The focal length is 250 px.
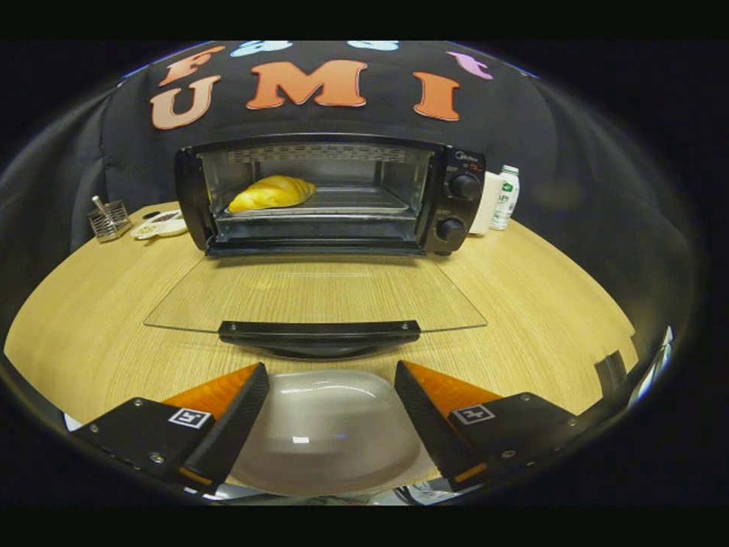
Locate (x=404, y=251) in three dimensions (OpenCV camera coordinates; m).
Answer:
(0.056, -0.034, 0.341)

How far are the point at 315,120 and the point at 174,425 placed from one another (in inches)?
39.85

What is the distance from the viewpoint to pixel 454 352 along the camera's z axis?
220mm

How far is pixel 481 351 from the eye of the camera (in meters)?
0.222

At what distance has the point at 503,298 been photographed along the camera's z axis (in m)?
0.302

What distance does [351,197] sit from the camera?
38.7cm

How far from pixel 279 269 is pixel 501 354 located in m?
0.292

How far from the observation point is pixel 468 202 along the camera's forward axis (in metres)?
0.300

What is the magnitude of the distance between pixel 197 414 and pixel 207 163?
0.319 metres

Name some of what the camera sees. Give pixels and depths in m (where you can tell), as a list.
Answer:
- wire holder (108, 219)
- bottle (506, 198): 0.486 m
- wooden table (81, 334)
- toaster oven (324, 193): 0.404 m
- golden bread roll (273, 193): 0.301 m
- pale empty dish (329, 429)

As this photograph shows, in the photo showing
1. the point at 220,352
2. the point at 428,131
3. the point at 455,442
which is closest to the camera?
the point at 455,442

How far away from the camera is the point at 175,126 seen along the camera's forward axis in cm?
61.3

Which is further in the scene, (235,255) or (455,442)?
(235,255)

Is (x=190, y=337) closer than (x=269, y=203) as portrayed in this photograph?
Yes

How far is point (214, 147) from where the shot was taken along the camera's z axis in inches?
8.75

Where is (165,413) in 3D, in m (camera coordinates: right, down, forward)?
(-0.075, 0.063, 0.057)

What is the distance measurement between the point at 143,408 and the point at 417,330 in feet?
0.625

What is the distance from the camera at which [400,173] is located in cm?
37.1
